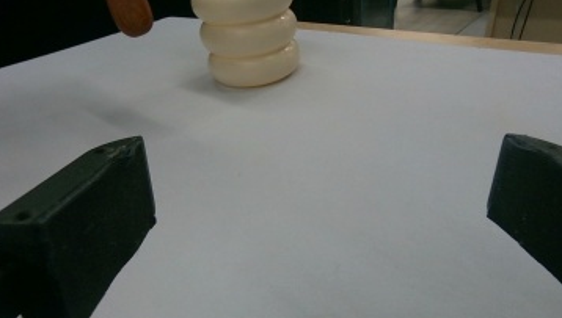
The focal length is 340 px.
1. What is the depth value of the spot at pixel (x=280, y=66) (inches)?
13.9 inches
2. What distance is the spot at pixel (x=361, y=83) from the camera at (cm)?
33.6 centimeters
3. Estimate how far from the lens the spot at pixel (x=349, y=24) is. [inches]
64.0 inches
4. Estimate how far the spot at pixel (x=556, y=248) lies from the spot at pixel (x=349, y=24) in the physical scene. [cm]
171.5 centimeters
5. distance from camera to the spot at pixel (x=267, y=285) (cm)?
16.4 centimeters
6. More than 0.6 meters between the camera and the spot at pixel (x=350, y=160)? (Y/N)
N
